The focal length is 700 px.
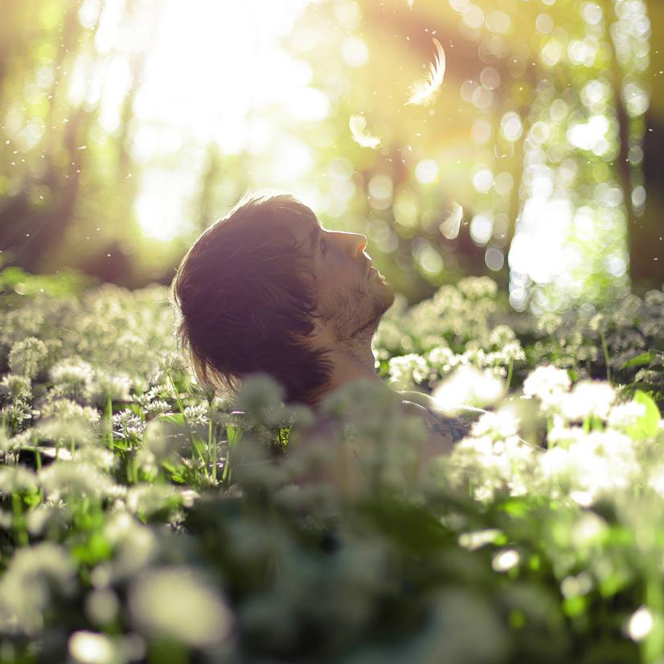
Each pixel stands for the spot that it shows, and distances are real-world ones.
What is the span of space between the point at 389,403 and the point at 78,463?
856 mm

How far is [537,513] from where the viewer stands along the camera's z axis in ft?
5.26

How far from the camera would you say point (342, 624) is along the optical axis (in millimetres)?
1026

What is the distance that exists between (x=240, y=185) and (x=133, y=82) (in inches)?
425

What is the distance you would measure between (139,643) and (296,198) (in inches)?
136

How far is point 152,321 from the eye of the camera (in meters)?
8.06

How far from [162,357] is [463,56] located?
667 inches

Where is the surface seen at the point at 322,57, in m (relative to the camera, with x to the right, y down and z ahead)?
(-0.32, -9.43, 23.96)

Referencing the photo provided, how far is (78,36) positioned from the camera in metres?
17.3

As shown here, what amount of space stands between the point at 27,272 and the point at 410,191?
19.5 meters

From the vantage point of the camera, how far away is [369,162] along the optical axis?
89.6ft

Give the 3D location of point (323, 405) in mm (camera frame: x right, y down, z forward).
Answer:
(-21, 180, 1702)

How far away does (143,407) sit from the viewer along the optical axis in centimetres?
355

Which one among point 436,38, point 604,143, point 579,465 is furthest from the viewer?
point 604,143

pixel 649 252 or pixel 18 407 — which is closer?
pixel 18 407

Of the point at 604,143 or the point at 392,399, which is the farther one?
the point at 604,143

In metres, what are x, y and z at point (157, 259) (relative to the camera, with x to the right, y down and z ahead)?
(-6.93, -2.88, 27.59)

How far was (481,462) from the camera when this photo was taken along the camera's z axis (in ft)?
5.38

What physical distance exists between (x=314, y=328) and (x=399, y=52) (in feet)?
36.5

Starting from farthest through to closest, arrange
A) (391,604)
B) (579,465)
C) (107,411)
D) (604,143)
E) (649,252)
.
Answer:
(604,143)
(649,252)
(107,411)
(579,465)
(391,604)

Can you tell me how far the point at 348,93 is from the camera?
22638 millimetres

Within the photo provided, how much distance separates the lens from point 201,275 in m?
4.05

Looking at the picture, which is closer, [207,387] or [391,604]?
[391,604]
